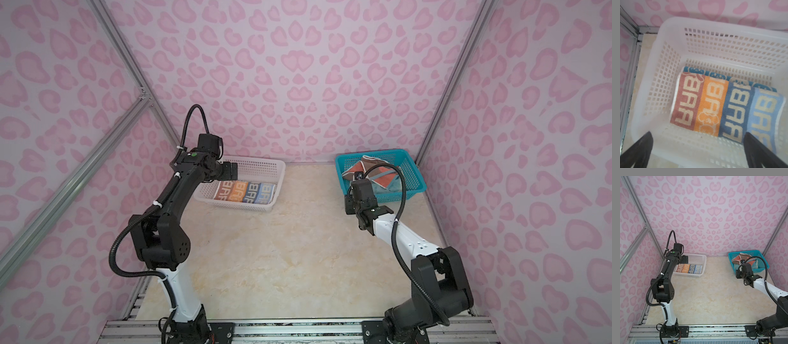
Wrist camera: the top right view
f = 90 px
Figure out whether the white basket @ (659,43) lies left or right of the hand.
Confirmed: left.
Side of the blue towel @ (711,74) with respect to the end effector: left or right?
Hmm, right.
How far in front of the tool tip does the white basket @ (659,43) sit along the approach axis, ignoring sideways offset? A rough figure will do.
Roughly 16 centimeters.
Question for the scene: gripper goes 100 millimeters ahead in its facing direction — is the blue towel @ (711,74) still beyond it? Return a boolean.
true
